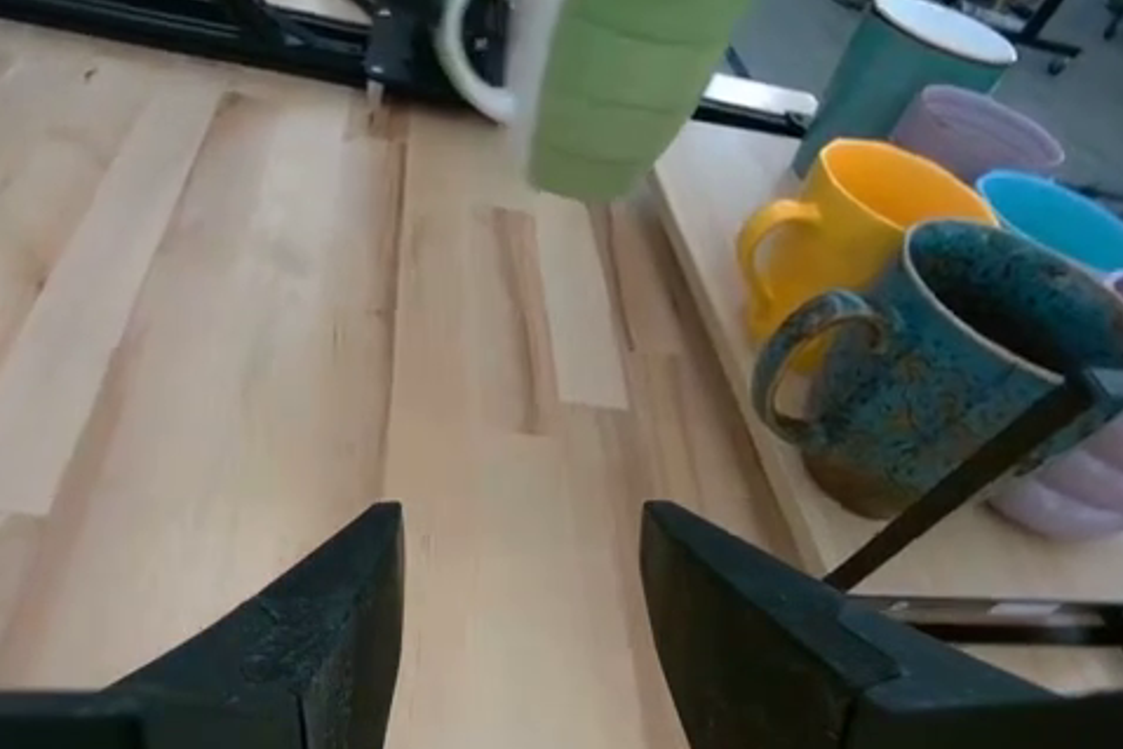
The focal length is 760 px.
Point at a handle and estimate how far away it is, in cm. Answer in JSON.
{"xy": [837, 308], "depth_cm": 28.2}
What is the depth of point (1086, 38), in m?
4.271
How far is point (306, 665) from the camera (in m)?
0.061
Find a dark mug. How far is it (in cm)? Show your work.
Position in the image: (912, 419)
Edge pixels: (783, 437), (1083, 271)
Apparent span = sqrt((1083 - 783)^2 + (437 - 271)^2) = 343 px
True span: about 14.0 cm
Depth = focal length * true span / apparent span = 760 * 14.0 / 343 = 31.0 cm
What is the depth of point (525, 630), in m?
0.328
